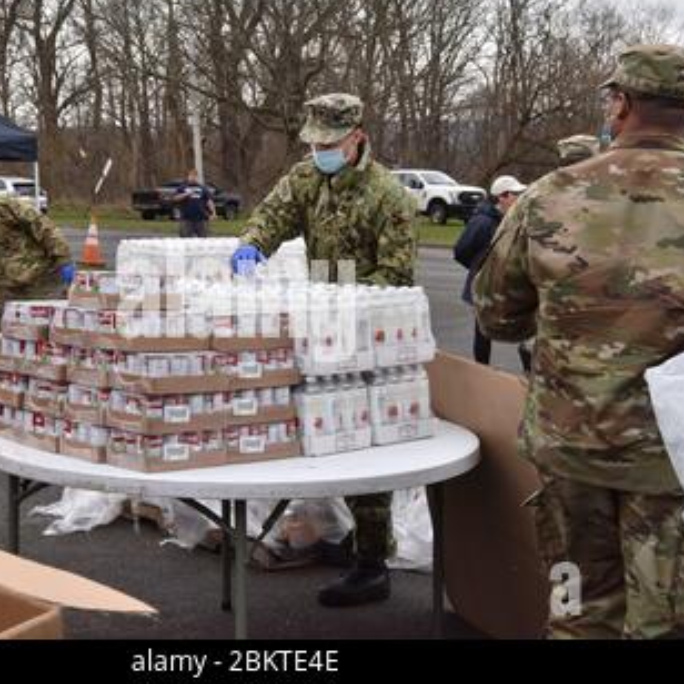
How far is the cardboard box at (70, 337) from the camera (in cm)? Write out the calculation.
Edges: (50, 336), (89, 339)
Physical span: about 11.6 cm
Span in pixels = sqrt((89 - 50)^2 + (339 - 336)^2) = 39 px
Focal length: about 1140 px
Distance = focal length * physical span / span in pixels = 1140 * 11.6 / 39 = 339.1 cm
